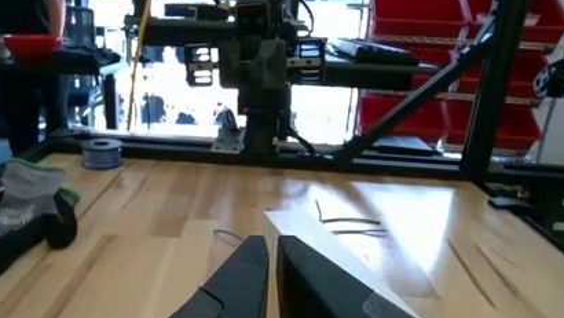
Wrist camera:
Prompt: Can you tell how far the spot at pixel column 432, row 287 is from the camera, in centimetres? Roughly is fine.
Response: Its depth is about 44 cm.

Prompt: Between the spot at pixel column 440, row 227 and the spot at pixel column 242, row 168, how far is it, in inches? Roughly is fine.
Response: Close to 12 in.

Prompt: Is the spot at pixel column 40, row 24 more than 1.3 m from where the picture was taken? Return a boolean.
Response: True

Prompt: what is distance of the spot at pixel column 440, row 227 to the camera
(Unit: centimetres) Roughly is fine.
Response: Roughly 56 cm from the viewpoint.

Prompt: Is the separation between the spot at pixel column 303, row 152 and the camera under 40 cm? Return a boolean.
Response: False

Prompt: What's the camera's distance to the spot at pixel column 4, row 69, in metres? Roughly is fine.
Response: Its depth is about 1.91 m.

